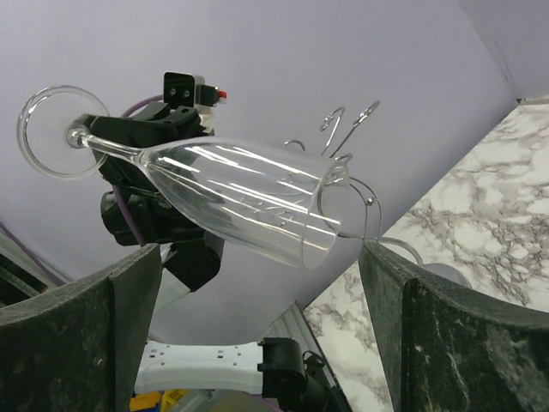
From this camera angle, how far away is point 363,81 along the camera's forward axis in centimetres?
74.3

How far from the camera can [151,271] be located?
0.136m

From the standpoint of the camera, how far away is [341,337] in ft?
2.138

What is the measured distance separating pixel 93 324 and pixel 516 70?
968 mm

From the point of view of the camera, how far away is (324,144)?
0.759 m

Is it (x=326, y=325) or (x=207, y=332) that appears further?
(x=207, y=332)

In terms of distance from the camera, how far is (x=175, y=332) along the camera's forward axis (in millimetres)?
803

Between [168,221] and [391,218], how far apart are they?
60.0cm

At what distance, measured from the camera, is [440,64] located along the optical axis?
768mm

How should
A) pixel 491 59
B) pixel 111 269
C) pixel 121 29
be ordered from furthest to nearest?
pixel 491 59 > pixel 121 29 > pixel 111 269

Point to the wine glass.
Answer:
[231,193]

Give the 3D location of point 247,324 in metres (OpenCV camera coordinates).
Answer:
(-0.071, 0.289, 0.838)

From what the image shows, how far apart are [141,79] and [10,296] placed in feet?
7.673

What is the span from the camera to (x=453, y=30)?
0.754m

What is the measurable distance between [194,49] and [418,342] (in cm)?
68.9

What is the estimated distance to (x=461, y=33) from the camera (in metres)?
0.760

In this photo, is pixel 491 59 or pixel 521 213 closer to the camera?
pixel 521 213

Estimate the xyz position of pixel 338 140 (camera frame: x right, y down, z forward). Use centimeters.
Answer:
(14.1, -15.2, 76.3)
